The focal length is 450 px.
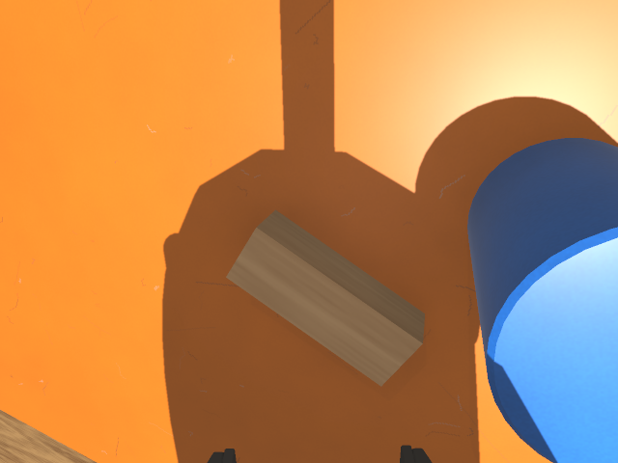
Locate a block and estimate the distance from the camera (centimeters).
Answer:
[328, 298], 16.3 centimeters

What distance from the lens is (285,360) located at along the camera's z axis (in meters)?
0.205

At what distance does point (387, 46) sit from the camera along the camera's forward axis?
5.83 inches

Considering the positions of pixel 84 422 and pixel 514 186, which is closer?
pixel 514 186

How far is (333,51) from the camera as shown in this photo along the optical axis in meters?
0.153

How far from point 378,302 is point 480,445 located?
0.086 metres

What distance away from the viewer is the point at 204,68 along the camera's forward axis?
16.8 centimetres

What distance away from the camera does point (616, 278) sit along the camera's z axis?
0.076 meters

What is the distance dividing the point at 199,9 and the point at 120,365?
17.8 cm

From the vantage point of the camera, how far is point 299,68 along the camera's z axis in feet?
0.518

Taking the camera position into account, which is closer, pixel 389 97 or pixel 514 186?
pixel 514 186

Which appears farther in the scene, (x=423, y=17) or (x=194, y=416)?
(x=194, y=416)

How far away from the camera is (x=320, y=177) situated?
170 millimetres

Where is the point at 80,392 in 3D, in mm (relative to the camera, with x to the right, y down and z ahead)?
(-128, 90, 253)

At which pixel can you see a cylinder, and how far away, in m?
(551, 295), 0.080 m

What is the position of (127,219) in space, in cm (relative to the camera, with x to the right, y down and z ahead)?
(-8.1, -0.5, 20.1)

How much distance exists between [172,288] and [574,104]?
0.571 feet

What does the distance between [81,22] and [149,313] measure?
0.129 meters

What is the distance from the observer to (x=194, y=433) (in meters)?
0.239
